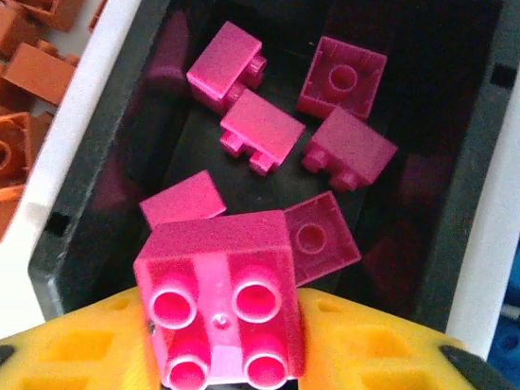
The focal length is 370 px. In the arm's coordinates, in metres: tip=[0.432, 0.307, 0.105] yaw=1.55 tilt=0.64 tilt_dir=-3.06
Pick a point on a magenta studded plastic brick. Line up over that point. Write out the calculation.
Magenta studded plastic brick: at (220, 300)
Spot straight below the gripper: (224, 307)
Offset right in the picture ≈ 0.001 m
Offset up in the picture ≈ 0.005 m
Picture right, in the arm's axes = (cos(yaw), sin(yaw)) = (cos(1.55), sin(1.55)) = (0.021, 1.000)
Picture up, in the arm's axes = (-sin(yaw), cos(yaw)) = (-1.000, 0.021)
Move = offset right × picture right + offset up × picture up = 0.001 × (0.021, 1.000) + 0.005 × (-1.000, 0.021) = (-0.005, 0.001) m
Goal = tip + move = (0.432, 0.307) + (-0.005, 0.001) = (0.427, 0.308) m
Distance to move = √((-0.005)² + 0.001²) = 0.005 m
Lined up already (within 0.02 m)? 0.005 < 0.02, so yes
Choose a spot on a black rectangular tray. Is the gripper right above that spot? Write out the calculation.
Black rectangular tray: at (477, 125)
Spot straight below the gripper: (224, 307)
Offset right in the picture ≈ 0.076 m
Offset up in the picture ≈ 0.050 m
Picture right, in the arm's axes = (cos(yaw), sin(yaw)) = (cos(1.55), sin(1.55)) = (0.021, 1.000)
Picture up, in the arm's axes = (-sin(yaw), cos(yaw)) = (-1.000, 0.021)
Move = offset right × picture right + offset up × picture up = 0.076 × (0.021, 1.000) + 0.050 × (-1.000, 0.021) = (-0.048, 0.077) m
Goal = tip + move = (0.432, 0.307) + (-0.048, 0.077) = (0.384, 0.384) m
Distance to move = √((-0.048)² + 0.077²) = 0.091 m
Lined up (within 0.02 m)? 0.091 ≥ 0.02, so no
